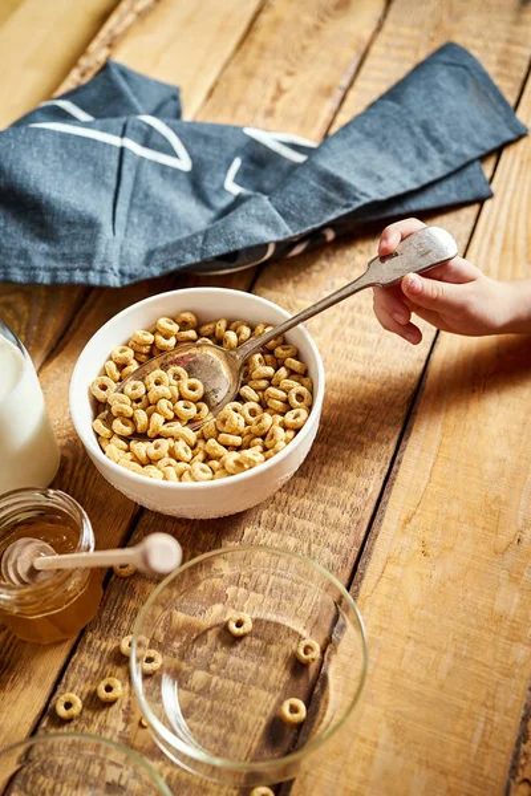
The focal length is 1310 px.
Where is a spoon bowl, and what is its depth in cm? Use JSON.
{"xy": [197, 368], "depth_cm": 69.2}
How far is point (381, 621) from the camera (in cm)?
63.4
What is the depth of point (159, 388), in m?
0.675
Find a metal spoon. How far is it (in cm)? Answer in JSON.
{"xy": [232, 362], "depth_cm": 69.1}
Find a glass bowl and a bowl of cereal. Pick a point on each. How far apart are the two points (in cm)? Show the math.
Glass bowl: pixel (250, 667), depth ≈ 62.1 cm
Bowl of cereal: pixel (177, 402), depth ≈ 67.9 cm
Gap in the image plane ≈ 13.2 cm
Depth gap = 67.9 - 62.1 = 5.8 cm
Distance = sqrt(gap in the image plane^2 + depth gap^2) = sqrt(13.2^2 + 5.8^2) = 14.4 cm
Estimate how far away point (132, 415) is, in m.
0.672
